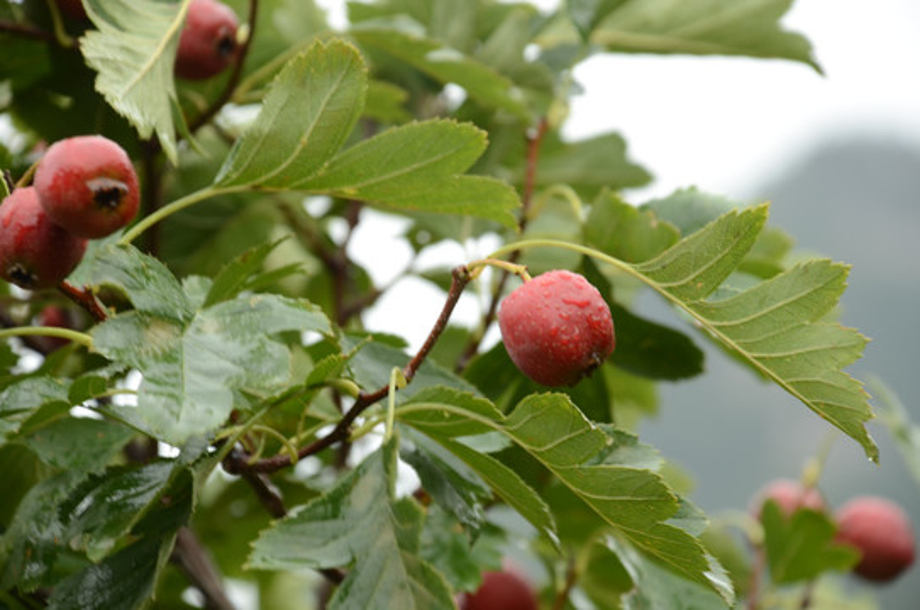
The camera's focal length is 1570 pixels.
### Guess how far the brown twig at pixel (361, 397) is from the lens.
26.7 centimeters

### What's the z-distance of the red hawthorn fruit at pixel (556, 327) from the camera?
26.3 centimeters

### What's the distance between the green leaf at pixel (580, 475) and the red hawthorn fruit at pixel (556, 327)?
2.5 centimeters

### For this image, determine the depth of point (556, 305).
26.4 centimeters

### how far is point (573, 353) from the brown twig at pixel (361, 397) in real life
3.7 centimeters

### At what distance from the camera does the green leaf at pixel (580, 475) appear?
26.4 centimeters

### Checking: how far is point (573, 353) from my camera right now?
26.4 centimeters

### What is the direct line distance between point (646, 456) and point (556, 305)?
3.3 centimeters

